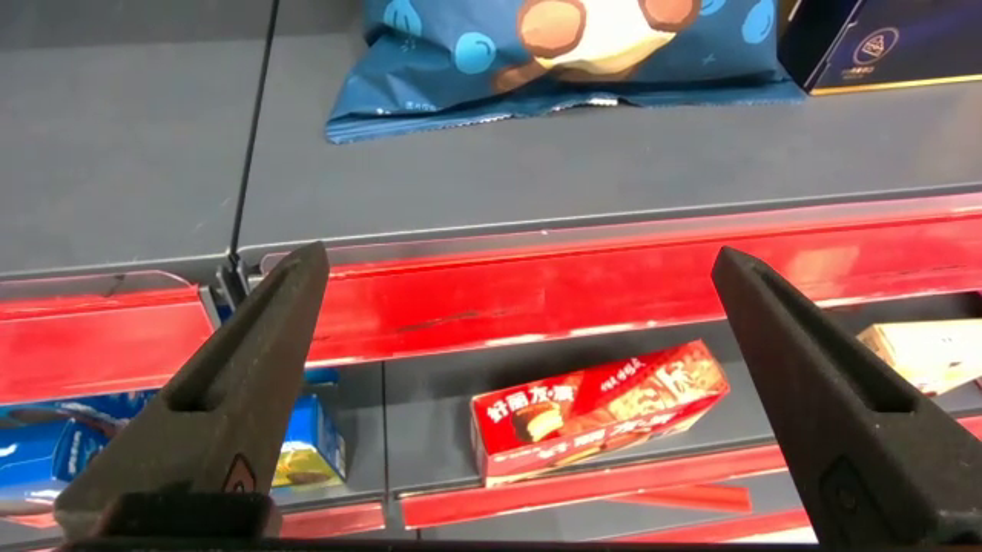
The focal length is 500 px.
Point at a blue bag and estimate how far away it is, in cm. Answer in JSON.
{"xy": [568, 46], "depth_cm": 17.9}
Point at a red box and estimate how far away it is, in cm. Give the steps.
Position in the image: (606, 404)
Opposite edges: (481, 442), (725, 380)
Size in the image = √((725 − 481)² + (442 − 380)²) = 252 px
Actual size ≈ 23.7 cm
Distance = focal length × actual size / size in the image = 500 × 23.7 / 252 = 47.0 cm
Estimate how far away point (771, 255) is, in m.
0.193
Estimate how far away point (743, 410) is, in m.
0.561
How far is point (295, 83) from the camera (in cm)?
22.3
